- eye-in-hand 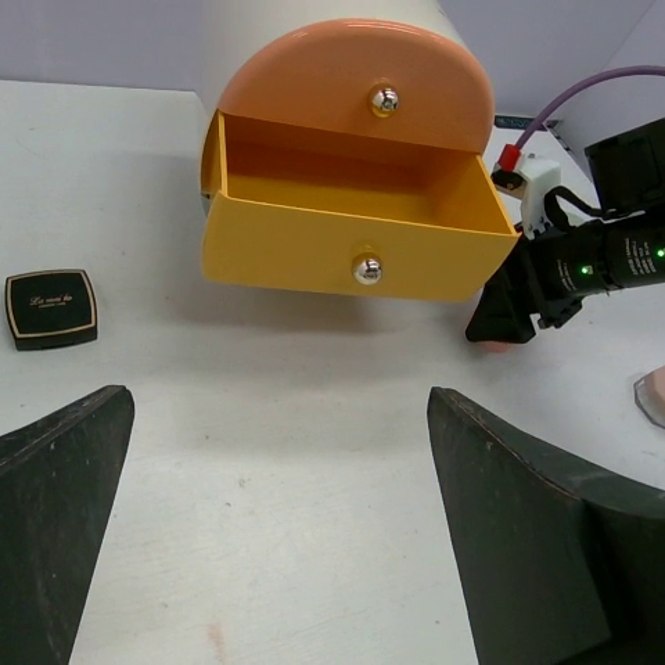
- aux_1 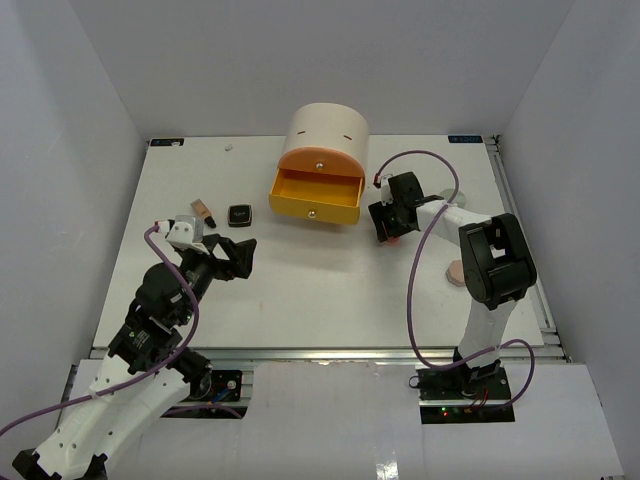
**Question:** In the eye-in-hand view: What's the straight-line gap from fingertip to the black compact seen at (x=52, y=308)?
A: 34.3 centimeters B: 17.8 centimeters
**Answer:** A

